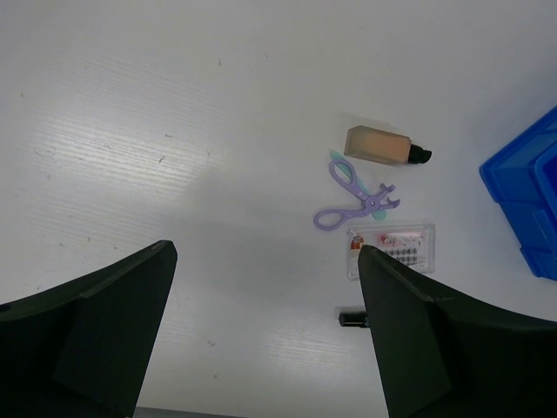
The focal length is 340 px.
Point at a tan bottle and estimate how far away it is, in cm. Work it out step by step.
Location: (370, 144)
Opposite edges: (347, 139), (430, 156)
Size in pixels = √((430 − 347)² + (156 − 139)²) = 85 px
Physical size ≈ 10.2 cm
Depth = focal length × physical size ÷ size in pixels = 340 × 10.2 ÷ 85 = 40.8 cm
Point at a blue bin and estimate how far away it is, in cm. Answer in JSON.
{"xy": [519, 176], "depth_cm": 39.5}
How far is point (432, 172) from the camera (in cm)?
43.1
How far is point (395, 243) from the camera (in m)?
0.43
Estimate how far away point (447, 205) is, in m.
0.44
